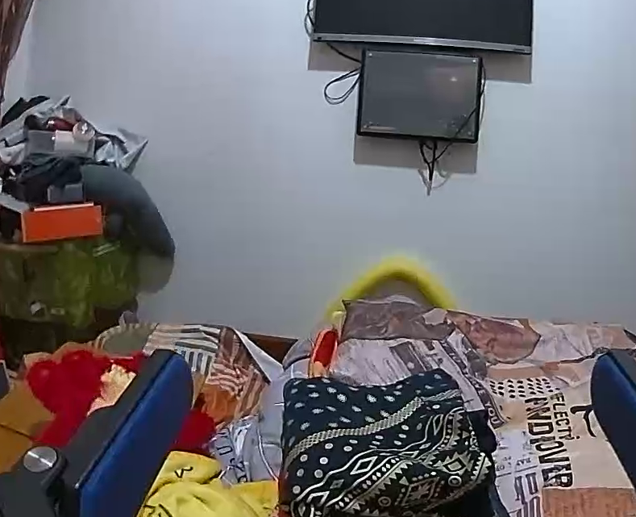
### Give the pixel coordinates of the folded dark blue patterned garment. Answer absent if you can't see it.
(391, 459)

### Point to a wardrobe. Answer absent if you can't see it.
absent

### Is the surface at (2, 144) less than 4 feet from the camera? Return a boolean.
False

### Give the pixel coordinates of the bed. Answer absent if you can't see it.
(600, 511)

